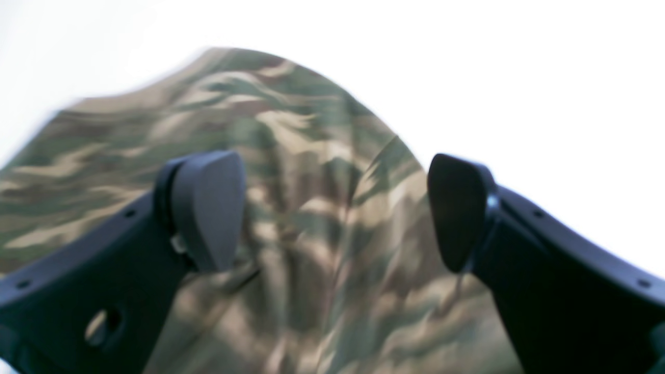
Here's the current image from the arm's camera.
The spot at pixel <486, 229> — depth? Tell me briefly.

The spot at pixel <486, 229> lies at roughly 69 millimeters from the camera.

